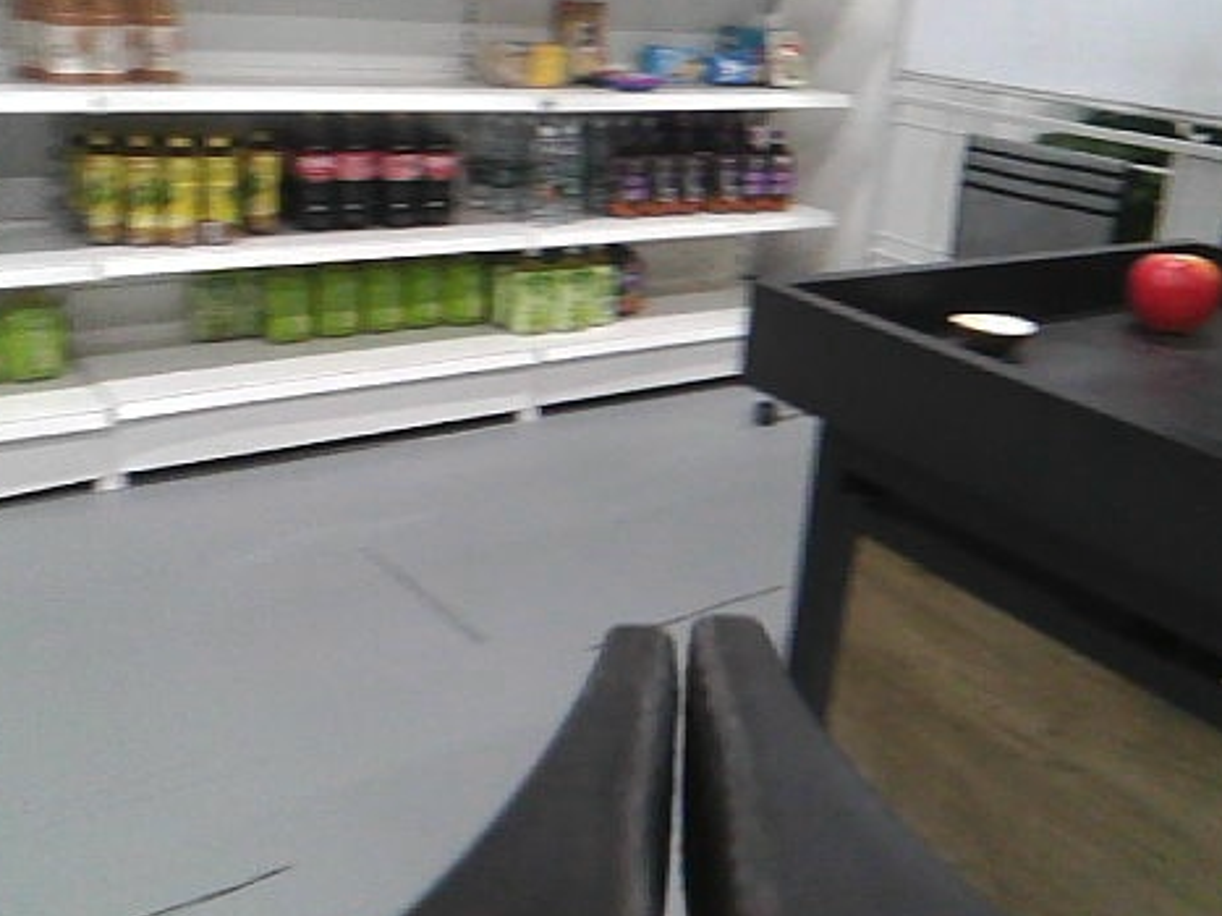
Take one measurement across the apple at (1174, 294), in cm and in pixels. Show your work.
Actual span ≈ 8.8 cm
Endpoints: (1174, 252), (1174, 333)
Span in pixels = 333 - 252 = 81 px
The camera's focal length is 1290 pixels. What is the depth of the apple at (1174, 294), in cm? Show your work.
Depth = focal length * actual span / span in pixels = 1290 * 8.8 / 81 = 140.1 cm
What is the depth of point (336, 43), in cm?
291.6
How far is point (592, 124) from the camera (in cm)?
318.6
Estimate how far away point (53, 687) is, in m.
1.846
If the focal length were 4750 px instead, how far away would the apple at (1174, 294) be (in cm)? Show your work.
Depth = focal length * actual span / span in pixels = 4750 * 8.8 / 81 = 516.0 cm
